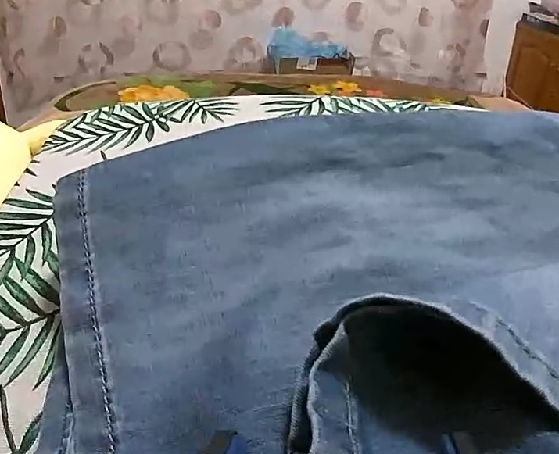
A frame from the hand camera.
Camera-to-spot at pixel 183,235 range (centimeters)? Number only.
17.8
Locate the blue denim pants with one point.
320,269
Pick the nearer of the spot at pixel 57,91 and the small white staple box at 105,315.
Small white staple box not found.
